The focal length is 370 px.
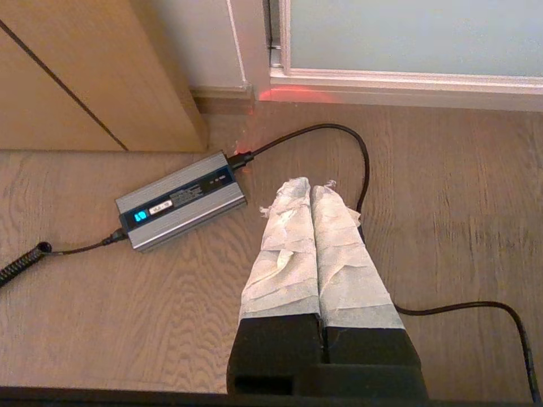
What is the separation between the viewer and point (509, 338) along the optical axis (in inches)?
24.62

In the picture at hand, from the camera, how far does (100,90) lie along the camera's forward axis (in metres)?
0.540

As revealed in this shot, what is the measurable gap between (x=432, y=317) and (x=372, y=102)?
0.436 metres

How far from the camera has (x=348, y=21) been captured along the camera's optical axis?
58.4 cm

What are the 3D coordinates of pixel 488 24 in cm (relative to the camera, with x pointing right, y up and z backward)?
(33.9, 28.1, -57.0)

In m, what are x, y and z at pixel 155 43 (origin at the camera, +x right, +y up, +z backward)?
(-0.144, 0.199, -0.455)

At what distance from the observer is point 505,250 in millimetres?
667

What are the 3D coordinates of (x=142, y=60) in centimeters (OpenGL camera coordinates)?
(-16.7, 18.5, -47.1)

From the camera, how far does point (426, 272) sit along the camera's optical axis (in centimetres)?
66.4

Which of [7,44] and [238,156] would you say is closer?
[7,44]

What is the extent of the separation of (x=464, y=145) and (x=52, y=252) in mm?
846

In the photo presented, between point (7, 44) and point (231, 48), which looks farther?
point (231, 48)

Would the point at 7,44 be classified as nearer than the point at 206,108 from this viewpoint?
Yes

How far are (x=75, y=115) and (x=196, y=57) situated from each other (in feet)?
0.745

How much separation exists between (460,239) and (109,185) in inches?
27.55

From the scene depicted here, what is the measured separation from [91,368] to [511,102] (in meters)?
0.951

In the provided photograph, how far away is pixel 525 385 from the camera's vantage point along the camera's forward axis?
23.79 inches

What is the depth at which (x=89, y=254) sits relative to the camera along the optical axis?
0.716m

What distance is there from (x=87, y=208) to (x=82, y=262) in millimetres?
109

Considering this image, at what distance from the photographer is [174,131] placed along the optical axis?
2.175ft

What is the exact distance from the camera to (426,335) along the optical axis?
635mm
